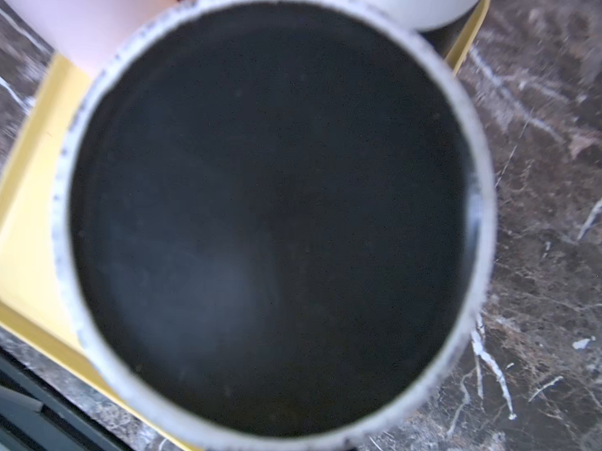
Q: Estimate how far from the lens the surface at x=454, y=57 is. Round it.
A: 20 cm.
Q: Range to the surface at x=10, y=38? Round it.
A: 21 cm.
Q: Quick one: depth of the surface at x=477, y=399? Round it.
A: 21 cm.
Q: what is distance of the surface at x=505, y=432 to the camera
Round it.
A: 21 cm.
